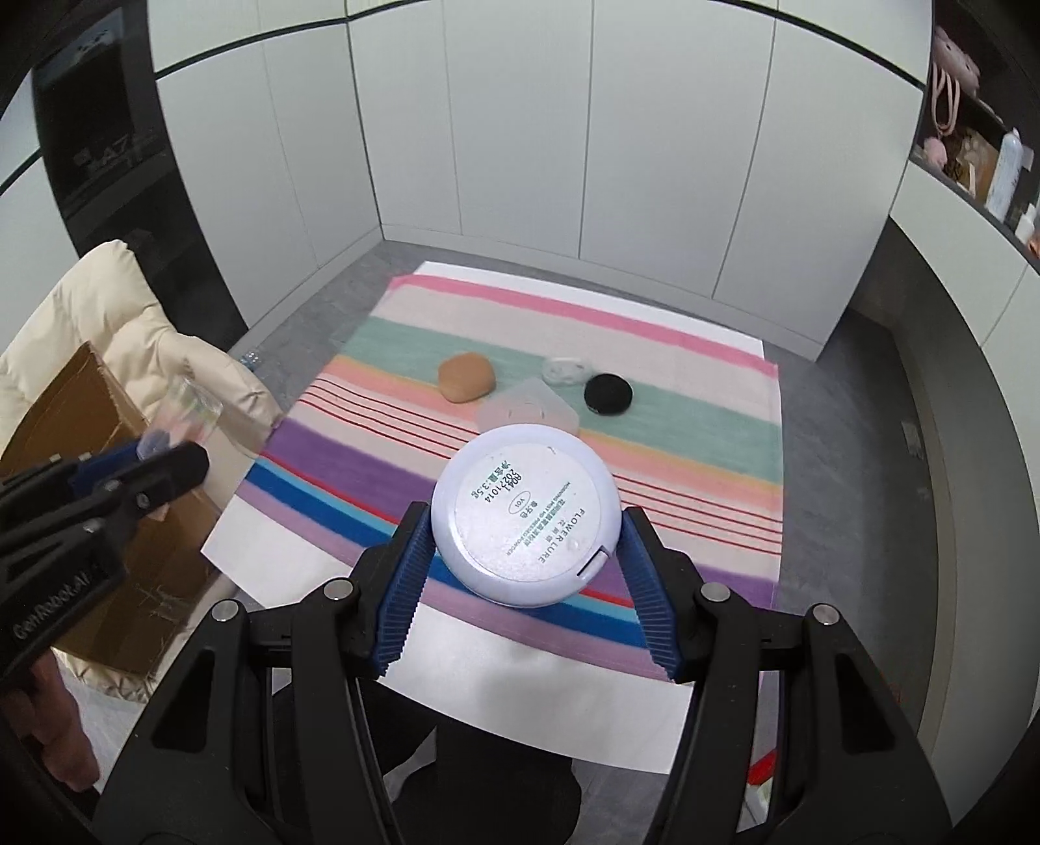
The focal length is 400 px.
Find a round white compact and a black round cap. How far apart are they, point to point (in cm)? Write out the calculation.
Round white compact: pixel (525, 511), depth: about 11.1 cm
Black round cap: pixel (608, 394), depth: about 43.1 cm
Gap across the image: about 10.4 cm
Depth gap = 43.1 - 11.1 = 32.0 cm
Straight-line distance = sqrt(gap across the image^2 + depth gap^2) = sqrt(10.4^2 + 32.0^2) = 33.6 cm
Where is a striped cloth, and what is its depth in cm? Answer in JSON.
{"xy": [366, 441], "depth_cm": 40.5}
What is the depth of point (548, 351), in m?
0.485
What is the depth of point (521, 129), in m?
1.018
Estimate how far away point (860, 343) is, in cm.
119.4
